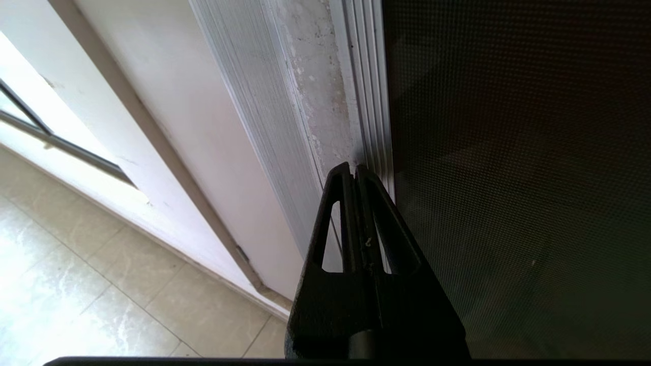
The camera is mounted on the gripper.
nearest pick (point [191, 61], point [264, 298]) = Point [191, 61]
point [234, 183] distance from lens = 0.73 m
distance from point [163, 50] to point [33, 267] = 2.13 m
